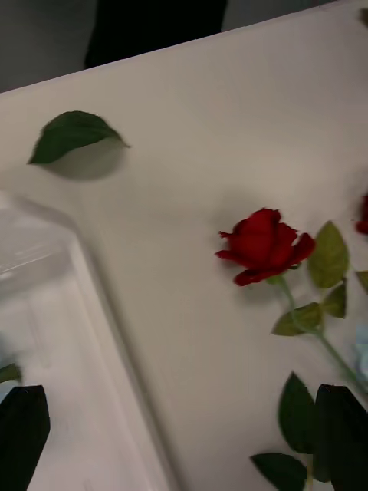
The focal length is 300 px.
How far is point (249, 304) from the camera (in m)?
0.338
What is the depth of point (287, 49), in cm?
41.9
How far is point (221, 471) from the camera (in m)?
0.299
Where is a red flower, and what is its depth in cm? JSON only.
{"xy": [262, 244], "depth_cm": 27.8}
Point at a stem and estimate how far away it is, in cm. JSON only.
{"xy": [348, 372], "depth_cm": 33.6}
